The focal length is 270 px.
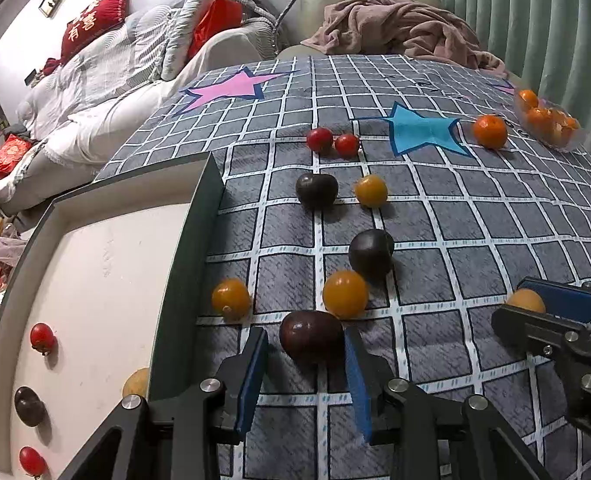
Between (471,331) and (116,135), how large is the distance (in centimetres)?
130.8

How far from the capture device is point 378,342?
0.385 feet

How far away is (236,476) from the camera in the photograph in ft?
0.271

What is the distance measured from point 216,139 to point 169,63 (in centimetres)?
96.5

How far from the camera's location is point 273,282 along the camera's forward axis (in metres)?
0.145

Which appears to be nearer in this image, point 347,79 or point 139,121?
point 347,79

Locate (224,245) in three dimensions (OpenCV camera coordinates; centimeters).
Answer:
(-4.6, 0.3, 16.9)

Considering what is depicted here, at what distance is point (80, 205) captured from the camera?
205 mm

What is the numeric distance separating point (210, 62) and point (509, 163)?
0.883 m

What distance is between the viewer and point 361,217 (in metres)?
0.170

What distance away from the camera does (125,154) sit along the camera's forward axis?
0.966 ft

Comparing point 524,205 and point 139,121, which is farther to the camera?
point 139,121

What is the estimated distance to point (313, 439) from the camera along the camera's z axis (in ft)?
0.302

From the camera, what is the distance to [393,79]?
1.152 ft

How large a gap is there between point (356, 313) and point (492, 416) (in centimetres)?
8.0

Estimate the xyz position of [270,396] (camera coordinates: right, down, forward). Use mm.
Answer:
(-12, 71, 107)

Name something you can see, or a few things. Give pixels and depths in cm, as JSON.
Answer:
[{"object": "yellow fruit", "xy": [137, 381], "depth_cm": 9.3}, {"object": "dark plum", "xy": [311, 336], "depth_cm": 10.4}, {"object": "mandarin", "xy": [490, 131], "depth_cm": 19.9}, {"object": "grey box", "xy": [198, 238], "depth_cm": 15.5}]

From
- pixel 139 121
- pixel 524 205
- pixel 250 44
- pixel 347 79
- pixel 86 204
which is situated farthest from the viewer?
pixel 139 121
